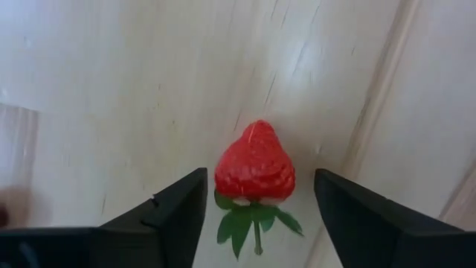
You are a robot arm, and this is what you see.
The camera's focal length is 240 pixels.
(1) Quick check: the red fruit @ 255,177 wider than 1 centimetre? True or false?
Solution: True.
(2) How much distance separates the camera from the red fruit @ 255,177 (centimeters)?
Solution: 8.6
